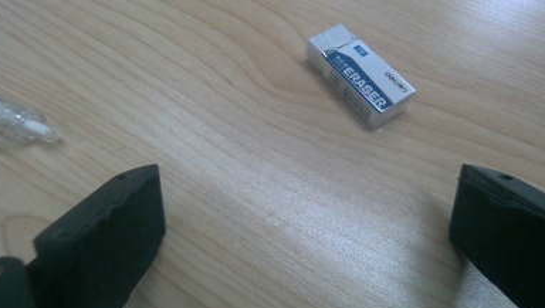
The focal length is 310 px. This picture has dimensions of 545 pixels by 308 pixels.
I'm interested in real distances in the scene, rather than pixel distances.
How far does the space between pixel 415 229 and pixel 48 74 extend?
0.507ft

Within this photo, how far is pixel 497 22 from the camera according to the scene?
140 millimetres

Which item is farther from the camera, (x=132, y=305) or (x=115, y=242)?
(x=132, y=305)

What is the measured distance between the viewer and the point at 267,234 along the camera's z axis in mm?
98

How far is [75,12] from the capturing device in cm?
14.9

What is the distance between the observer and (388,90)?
109 millimetres

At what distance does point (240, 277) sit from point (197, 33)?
4.18 inches

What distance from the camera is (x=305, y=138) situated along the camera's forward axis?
114mm

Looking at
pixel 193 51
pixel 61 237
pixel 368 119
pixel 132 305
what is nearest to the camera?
pixel 61 237

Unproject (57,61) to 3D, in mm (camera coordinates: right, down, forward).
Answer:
(-92, -40, 134)

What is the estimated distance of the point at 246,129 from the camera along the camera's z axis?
0.380ft

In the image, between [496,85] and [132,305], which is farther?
[496,85]

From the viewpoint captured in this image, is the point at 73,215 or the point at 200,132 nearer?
the point at 73,215

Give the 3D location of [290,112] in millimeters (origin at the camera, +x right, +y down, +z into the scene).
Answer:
(7, -16, 119)

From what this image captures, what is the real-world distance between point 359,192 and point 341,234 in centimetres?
1.6

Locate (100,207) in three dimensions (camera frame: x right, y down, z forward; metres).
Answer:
(-0.036, 0.011, 0.065)

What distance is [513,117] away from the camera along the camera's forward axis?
11.6 centimetres

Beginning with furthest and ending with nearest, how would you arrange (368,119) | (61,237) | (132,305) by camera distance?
(368,119) → (132,305) → (61,237)

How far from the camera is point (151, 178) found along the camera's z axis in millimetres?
79

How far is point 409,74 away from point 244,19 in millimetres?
78

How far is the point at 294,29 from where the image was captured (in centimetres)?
14.0

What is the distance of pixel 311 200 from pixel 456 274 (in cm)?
4.9

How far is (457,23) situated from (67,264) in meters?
0.17
